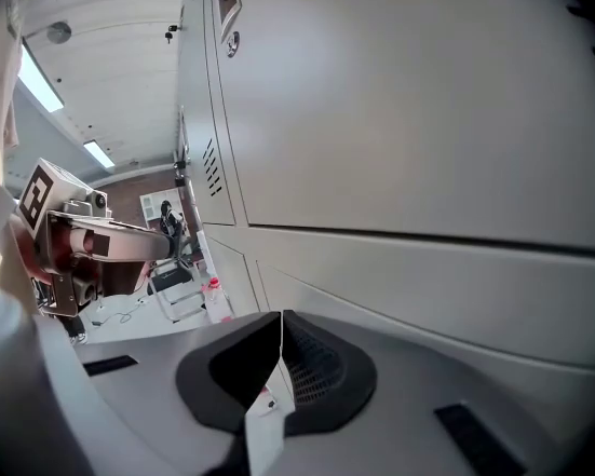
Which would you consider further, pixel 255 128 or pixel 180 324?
pixel 180 324

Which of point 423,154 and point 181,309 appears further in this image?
point 181,309

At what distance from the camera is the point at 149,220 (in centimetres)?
309.1

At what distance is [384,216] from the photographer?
48 millimetres

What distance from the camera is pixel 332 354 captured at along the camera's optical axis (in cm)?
6.5

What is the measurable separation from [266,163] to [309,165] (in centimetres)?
3.4

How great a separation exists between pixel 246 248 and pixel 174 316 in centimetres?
210.6

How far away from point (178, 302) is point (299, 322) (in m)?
2.407

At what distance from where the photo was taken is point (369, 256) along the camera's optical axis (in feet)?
0.185

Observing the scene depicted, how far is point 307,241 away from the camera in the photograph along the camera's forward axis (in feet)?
0.264

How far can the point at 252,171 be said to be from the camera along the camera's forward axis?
0.329 feet

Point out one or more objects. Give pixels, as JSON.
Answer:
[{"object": "flat locker door", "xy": [423, 95]}]

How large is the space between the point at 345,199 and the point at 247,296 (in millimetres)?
194

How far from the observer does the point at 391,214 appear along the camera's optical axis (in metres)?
0.046

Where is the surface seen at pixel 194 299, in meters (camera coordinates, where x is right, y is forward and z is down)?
(-1.297, 1.792, 0.806)

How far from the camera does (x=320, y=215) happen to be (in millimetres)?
69

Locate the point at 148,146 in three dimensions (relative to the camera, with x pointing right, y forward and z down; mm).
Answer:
(-3221, 2416, -2003)

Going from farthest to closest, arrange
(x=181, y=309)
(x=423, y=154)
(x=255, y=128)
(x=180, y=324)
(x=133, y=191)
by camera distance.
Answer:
1. (x=133, y=191)
2. (x=181, y=309)
3. (x=180, y=324)
4. (x=255, y=128)
5. (x=423, y=154)
